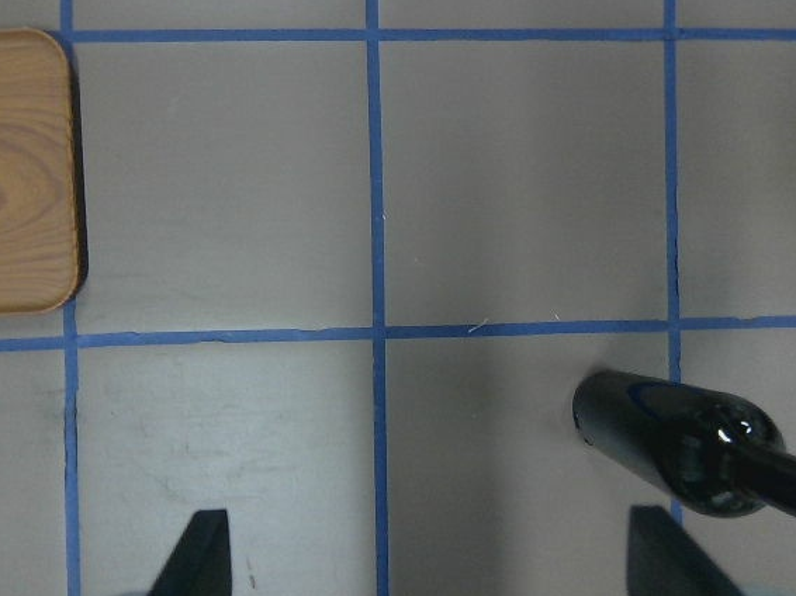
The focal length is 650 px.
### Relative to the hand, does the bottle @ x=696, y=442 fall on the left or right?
Right

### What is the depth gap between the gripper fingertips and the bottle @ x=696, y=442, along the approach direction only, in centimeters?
19.7 centimeters

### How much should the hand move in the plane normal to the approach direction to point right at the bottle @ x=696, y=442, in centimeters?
Right: 16.7 centimeters, then down: 4.9 centimeters

